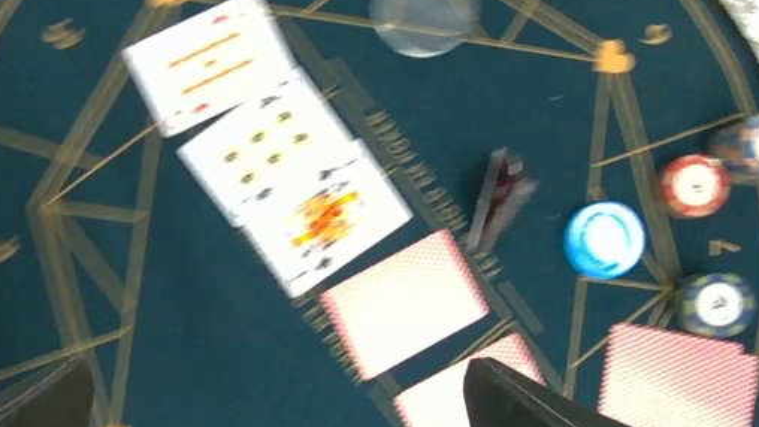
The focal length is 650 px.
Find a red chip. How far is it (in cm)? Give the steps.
Pixel: (695, 175)
Edges: (661, 185), (729, 185)
Size in pixels = 729 - 661 = 68 px
Physical size ≈ 4.5 cm
Distance from the camera = focal length · physical size / size in pixels = 650 · 4.5 / 68 = 43.0 cm
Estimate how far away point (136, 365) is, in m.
0.41
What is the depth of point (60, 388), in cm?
12.7
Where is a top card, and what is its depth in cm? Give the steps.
Pixel: (211, 60)
Edges: (142, 96), (277, 28)
Size in pixels = √((277 - 142)² + (96 - 28)²) = 151 px
Physical size ≈ 9.7 cm
Distance from the camera = focal length · physical size / size in pixels = 650 · 9.7 / 151 = 41.8 cm
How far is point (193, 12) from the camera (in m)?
0.41
